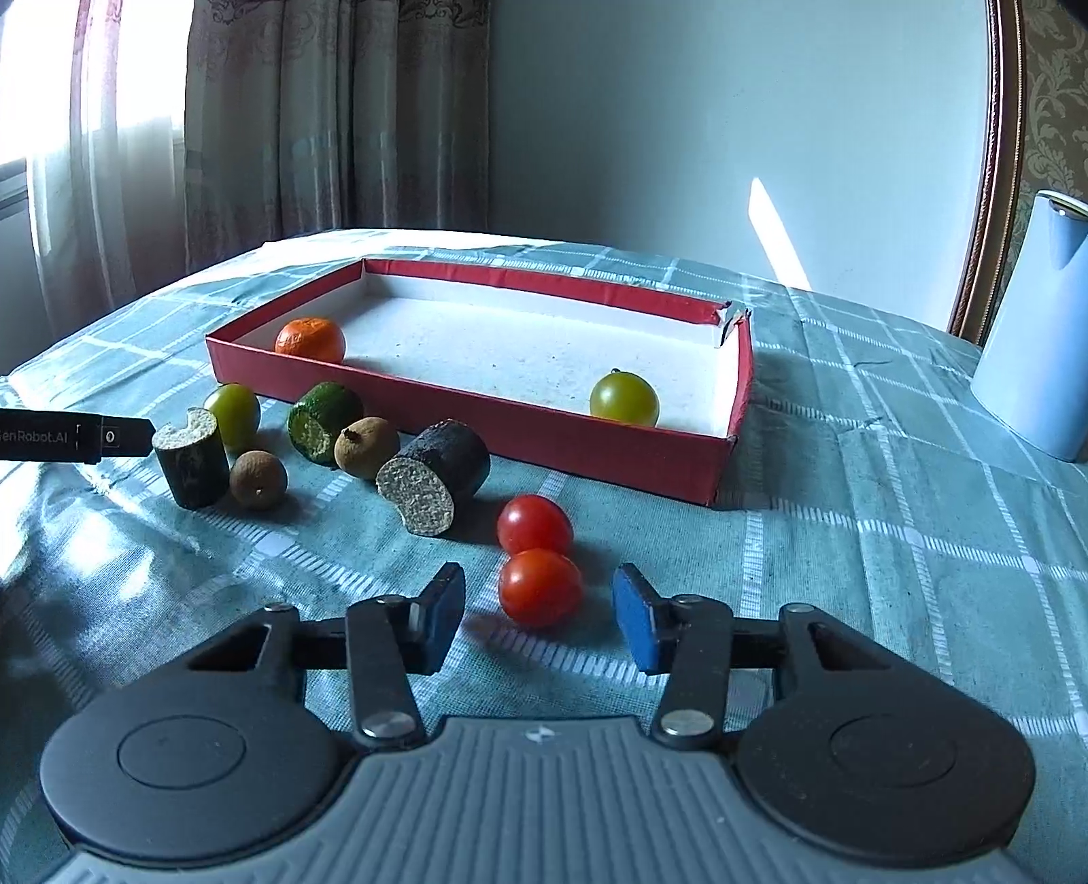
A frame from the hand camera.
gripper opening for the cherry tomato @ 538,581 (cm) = 3
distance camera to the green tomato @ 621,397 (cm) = 23
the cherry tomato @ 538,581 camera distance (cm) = 15
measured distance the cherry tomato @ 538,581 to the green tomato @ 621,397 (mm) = 108
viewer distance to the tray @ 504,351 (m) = 0.33
